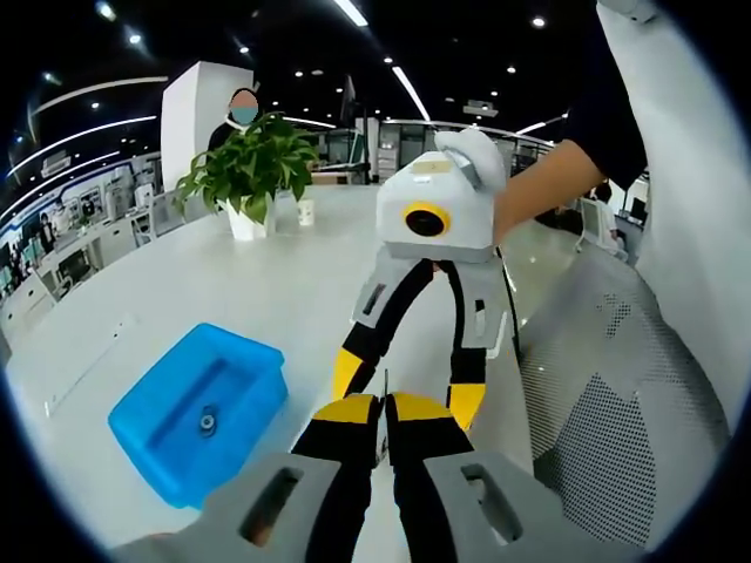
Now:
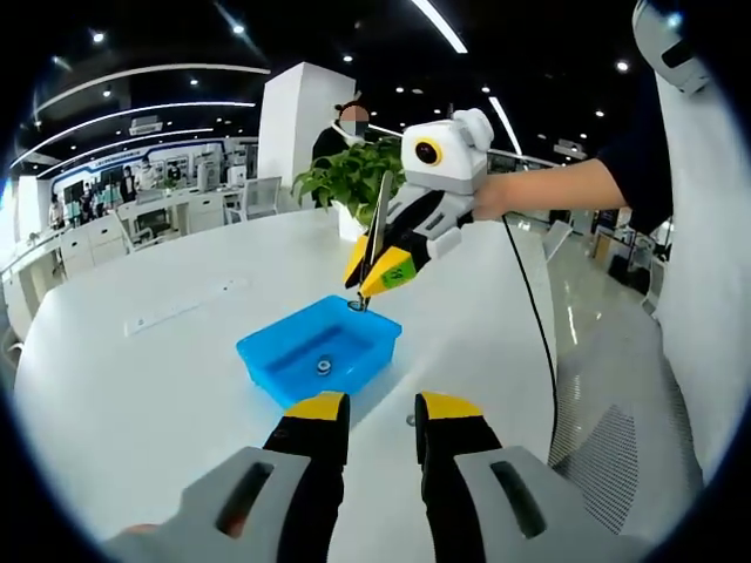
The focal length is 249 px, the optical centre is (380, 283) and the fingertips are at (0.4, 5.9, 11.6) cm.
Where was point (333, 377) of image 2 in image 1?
[218, 435]
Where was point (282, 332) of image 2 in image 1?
[158, 384]
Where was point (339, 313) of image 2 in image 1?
[217, 343]
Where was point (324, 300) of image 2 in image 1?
[195, 332]
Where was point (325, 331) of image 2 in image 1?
[208, 369]
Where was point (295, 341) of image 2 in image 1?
[175, 393]
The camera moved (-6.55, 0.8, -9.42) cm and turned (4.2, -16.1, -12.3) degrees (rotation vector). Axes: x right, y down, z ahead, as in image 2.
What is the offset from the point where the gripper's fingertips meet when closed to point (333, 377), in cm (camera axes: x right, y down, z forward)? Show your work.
In image 1: (218, 435)
Lens distortion: too large to triangulate
Depth by eye ≈ 27.8 cm
Right of the camera ≈ -5.6 cm
Down from the camera ≈ 11.2 cm
Offset = (right, down, depth) - fingertips = (-5.6, 11.2, 27.8) - (0.4, 5.9, 11.6) = (-6.0, 5.3, 16.2) cm
Between the fingers? no
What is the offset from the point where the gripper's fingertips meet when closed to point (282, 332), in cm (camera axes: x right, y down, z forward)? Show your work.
In image 1: (158, 384)
Lens distortion: too large to triangulate
Depth by eye ≈ 29.0 cm
Right of the camera ≈ -12.3 cm
Down from the camera ≈ 6.1 cm
Offset = (right, down, depth) - fingertips = (-12.3, 6.1, 29.0) - (0.4, 5.9, 11.6) = (-12.7, 0.2, 17.4) cm
Between the fingers? no
